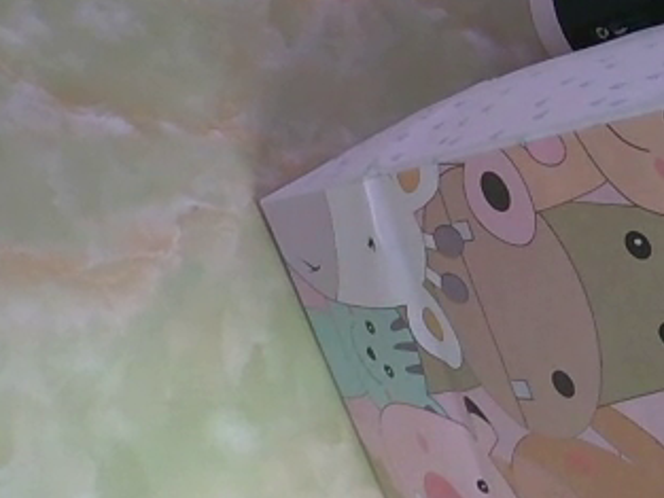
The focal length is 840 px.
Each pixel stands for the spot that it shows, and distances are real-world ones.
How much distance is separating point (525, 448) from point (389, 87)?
13.2 cm

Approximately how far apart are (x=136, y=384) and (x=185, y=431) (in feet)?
0.066

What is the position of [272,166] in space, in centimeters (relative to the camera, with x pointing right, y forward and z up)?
(-1.9, 25.7, 2.6)

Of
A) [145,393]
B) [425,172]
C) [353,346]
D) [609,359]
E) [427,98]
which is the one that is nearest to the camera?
[609,359]

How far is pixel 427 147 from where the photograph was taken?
0.208 m

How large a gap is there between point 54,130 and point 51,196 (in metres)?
0.018

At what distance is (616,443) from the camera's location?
0.187 meters

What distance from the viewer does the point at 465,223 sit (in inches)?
7.66

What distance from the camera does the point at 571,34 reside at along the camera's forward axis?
320 mm

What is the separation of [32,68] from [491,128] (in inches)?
4.75

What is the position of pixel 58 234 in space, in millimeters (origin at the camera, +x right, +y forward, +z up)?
(-73, 217, 4)

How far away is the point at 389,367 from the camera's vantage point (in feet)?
0.786

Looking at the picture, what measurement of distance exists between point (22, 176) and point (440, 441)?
0.443ft

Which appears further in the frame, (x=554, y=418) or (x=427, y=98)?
(x=427, y=98)

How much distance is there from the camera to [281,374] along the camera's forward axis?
0.832 feet

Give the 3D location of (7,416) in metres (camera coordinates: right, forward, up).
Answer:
(-0.082, 0.206, -0.043)

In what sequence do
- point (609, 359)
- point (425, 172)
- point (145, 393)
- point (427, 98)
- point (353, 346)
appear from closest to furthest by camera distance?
point (609, 359) → point (425, 172) → point (145, 393) → point (353, 346) → point (427, 98)

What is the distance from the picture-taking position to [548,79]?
22.7 centimetres

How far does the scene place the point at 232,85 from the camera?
0.252m

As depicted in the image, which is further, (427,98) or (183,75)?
(427,98)

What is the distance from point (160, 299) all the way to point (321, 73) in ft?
0.305

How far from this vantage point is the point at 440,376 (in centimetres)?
22.5

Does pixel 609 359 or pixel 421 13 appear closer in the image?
pixel 609 359
